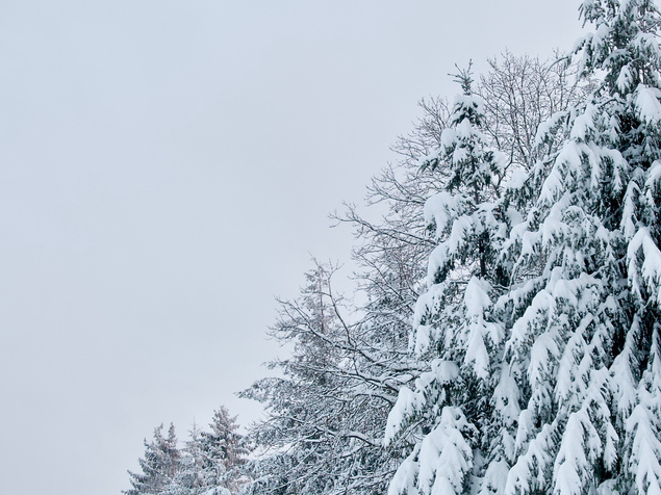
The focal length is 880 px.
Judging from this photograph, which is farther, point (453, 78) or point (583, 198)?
point (453, 78)

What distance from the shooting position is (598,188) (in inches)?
566

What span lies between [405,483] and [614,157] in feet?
22.7

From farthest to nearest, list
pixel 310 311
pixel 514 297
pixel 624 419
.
pixel 310 311, pixel 514 297, pixel 624 419

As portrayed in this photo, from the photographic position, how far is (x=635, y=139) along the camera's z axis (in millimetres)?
15101

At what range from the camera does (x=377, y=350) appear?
2261 centimetres

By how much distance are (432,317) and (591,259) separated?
143 inches

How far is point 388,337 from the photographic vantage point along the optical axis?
23642mm

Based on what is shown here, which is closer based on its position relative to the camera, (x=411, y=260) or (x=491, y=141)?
(x=491, y=141)

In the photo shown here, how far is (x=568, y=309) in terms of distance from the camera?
1389cm

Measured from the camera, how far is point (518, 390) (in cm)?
1581

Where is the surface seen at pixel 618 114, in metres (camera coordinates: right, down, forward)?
(5.04, -2.33, 14.92)

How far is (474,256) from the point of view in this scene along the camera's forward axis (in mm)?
16871

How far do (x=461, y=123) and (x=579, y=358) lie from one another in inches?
236

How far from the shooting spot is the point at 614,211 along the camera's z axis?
48.6ft

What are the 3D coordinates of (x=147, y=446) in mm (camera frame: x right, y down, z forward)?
(-9752, 10885, 49493)

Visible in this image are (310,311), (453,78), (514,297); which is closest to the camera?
(514,297)

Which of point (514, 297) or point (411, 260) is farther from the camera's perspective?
point (411, 260)

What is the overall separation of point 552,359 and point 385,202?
33.5 feet

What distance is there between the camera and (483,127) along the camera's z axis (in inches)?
792

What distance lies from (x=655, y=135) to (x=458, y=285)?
4.87 m

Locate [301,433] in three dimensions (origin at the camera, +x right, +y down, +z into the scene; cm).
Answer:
(-72, 501, 2388)

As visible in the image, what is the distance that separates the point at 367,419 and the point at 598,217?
10011 millimetres
